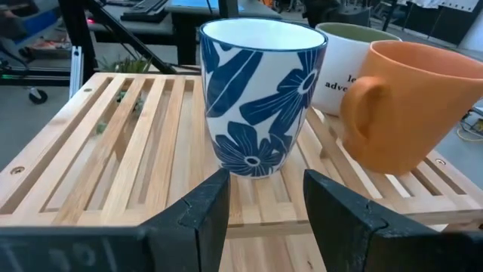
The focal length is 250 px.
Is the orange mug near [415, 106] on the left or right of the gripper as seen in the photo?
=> Right
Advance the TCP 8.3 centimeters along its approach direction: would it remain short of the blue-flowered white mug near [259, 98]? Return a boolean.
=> False
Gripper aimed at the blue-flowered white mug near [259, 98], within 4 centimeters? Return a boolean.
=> True
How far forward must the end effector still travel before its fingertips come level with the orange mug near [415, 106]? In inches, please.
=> 3.1 inches
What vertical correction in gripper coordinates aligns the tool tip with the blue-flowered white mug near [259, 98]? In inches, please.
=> 1.0 inches up
